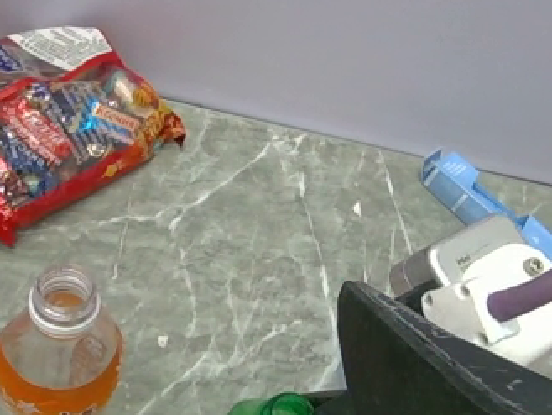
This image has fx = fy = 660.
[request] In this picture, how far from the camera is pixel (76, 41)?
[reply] about 59.8 centimeters
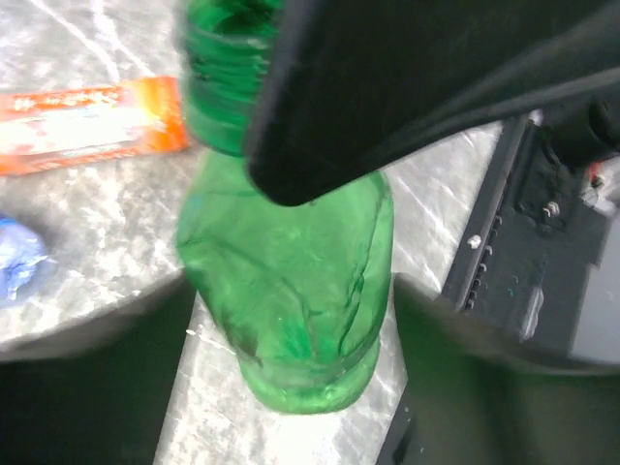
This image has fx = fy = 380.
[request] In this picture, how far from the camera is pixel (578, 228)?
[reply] about 41.8 centimeters
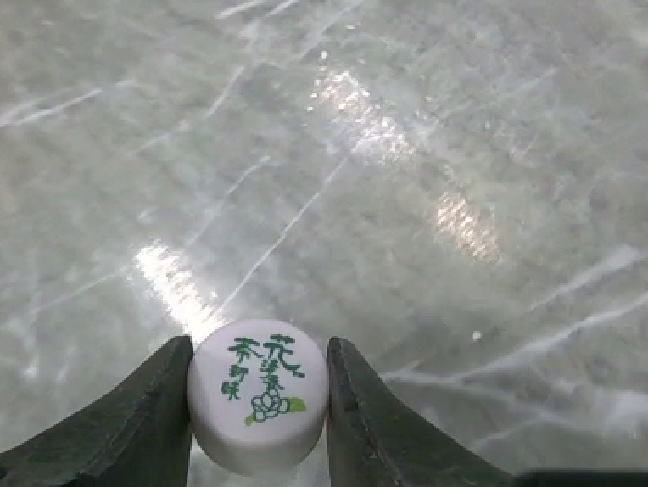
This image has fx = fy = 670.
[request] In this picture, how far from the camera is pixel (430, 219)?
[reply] about 21.0 centimeters
